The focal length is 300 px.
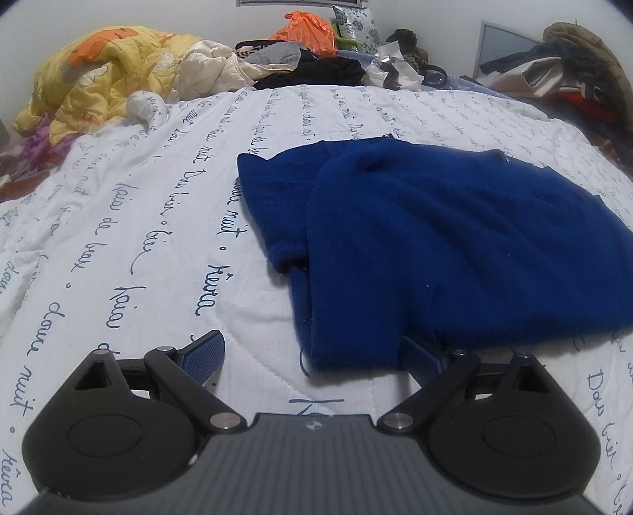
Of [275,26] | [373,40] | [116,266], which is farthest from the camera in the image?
[373,40]

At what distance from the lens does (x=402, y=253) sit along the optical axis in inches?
6.97

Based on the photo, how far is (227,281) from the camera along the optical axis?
0.614ft

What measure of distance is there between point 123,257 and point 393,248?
0.201m

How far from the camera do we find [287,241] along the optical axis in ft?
0.617

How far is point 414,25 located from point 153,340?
3126 mm

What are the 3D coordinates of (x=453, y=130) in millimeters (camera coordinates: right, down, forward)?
(232, -222, 411)

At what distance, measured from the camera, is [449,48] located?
1.864 meters

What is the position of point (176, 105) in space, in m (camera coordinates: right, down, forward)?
(-0.291, -0.341, 0.515)

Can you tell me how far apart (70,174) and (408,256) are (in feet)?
1.456

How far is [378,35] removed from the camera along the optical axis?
1.870 m

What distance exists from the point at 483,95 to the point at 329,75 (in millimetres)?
435

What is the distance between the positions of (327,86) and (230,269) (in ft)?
1.830

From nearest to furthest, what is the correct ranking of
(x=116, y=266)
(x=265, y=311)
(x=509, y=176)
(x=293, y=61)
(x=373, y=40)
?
1. (x=265, y=311)
2. (x=116, y=266)
3. (x=509, y=176)
4. (x=293, y=61)
5. (x=373, y=40)

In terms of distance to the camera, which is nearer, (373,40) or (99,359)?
(99,359)

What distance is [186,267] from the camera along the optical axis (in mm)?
194

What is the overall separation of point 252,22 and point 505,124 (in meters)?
1.914

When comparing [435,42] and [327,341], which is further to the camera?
[435,42]

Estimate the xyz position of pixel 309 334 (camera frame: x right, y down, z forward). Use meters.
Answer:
(-0.001, 0.037, 0.154)

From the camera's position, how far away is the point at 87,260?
19.5 centimetres

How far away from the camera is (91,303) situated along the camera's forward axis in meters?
0.166

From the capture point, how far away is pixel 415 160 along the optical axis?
0.957 feet

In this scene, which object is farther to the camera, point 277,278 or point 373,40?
point 373,40
